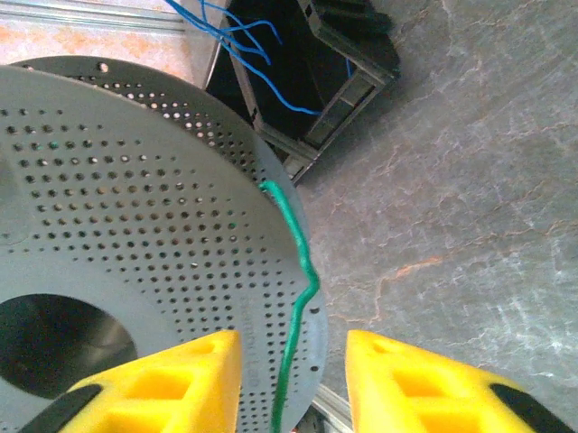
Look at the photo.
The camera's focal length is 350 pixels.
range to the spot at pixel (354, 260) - 37.0 cm
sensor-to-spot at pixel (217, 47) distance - 39.6 cm
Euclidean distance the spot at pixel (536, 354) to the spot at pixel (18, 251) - 28.3 cm
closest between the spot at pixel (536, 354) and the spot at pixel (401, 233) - the spot at pixel (536, 354)
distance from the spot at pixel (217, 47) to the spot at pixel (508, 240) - 34.8 cm
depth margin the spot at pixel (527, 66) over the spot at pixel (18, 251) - 7.3 cm
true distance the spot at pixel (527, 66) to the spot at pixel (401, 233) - 15.2 cm
